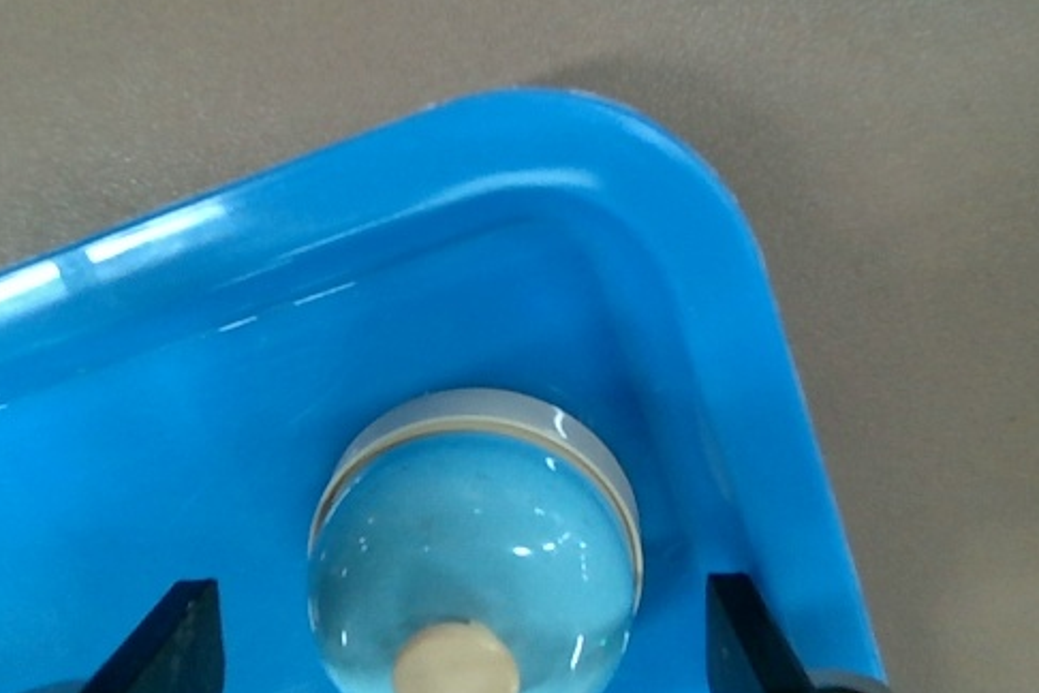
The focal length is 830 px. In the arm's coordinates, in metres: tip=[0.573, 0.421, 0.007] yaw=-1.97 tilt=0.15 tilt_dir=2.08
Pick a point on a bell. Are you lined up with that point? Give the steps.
Bell: pixel (473, 561)
Spot straight below the gripper: (463, 591)
Offset right in the image: about 0.006 m
Offset up in the image: about 0.023 m
Image right, in the arm's axes = (cos(yaw), sin(yaw)) = (cos(-1.97), sin(-1.97)) = (-0.389, -0.921)
Image up, in the arm's axes = (-sin(yaw), cos(yaw)) = (0.921, -0.389)
Move = offset right * image right + offset up * image up = 0.006 * (-0.389, -0.921) + 0.023 * (0.921, -0.389) = (0.019, -0.014) m
Target = tip + move = (0.573, 0.421) + (0.019, -0.014) = (0.592, 0.407) m
Distance to move = sqrt(0.019^2 + (-0.014)^2) = 0.024 m
Lined up (within 0.02 m)? 0.024 >= 0.02, so no
